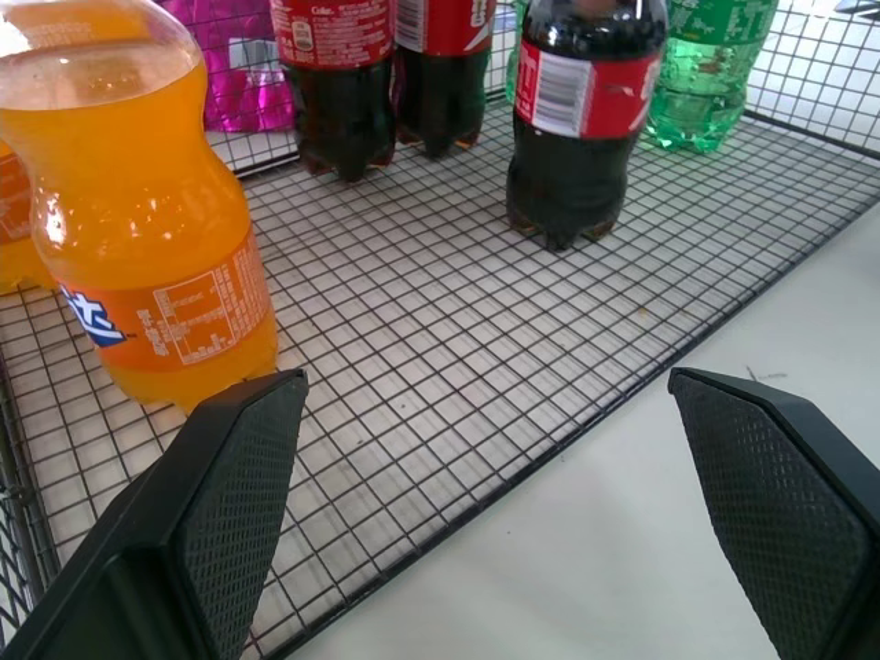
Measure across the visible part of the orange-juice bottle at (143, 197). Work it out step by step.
Actual size ≈ 6.1 cm
Edge pixels: (32, 232), (230, 171)
Size in the image = √((230 - 32)² + (232 - 171)²) = 207 px
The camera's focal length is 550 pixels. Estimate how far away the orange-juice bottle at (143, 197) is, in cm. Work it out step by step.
Depth = focal length · actual size / size in the image = 550 · 6.1 / 207 = 16.2 cm
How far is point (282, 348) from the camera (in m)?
0.236
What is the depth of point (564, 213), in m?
0.269
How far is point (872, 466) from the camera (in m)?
0.066
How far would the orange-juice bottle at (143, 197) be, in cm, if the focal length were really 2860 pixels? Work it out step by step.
Depth = focal length · actual size / size in the image = 2860 · 6.1 / 207 = 84.3 cm
